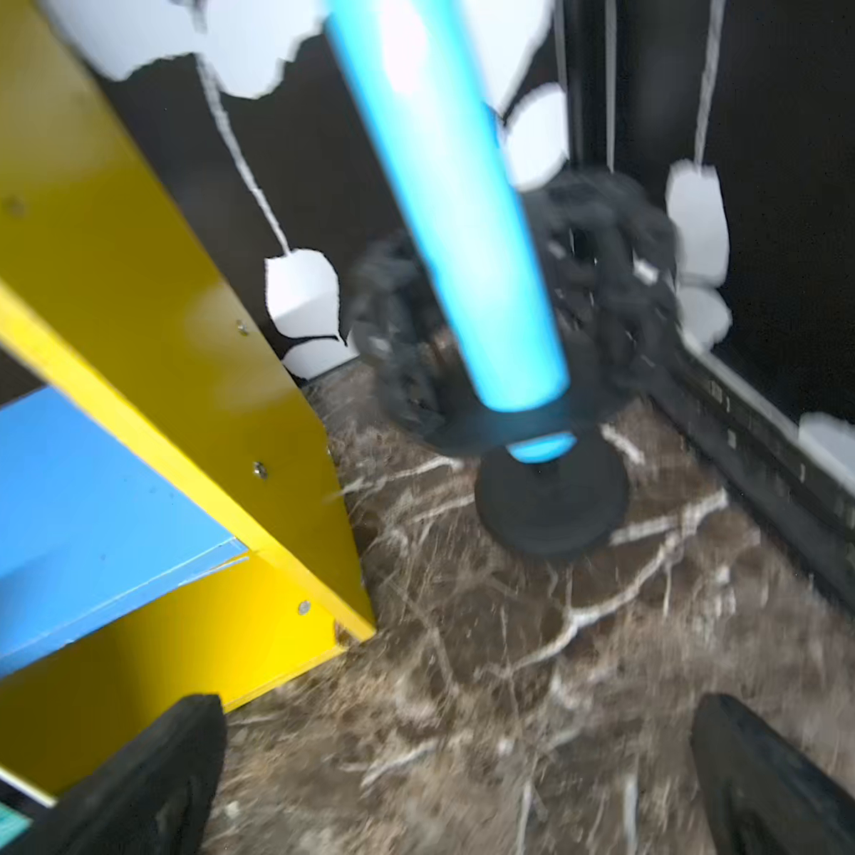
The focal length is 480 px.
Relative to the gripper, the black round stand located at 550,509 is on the right.
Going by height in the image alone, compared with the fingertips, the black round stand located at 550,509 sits higher.
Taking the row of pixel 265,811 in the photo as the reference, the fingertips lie above it.
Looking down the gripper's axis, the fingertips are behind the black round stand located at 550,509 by 21.5 cm.
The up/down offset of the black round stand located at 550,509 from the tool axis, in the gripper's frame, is 10.1 cm down.
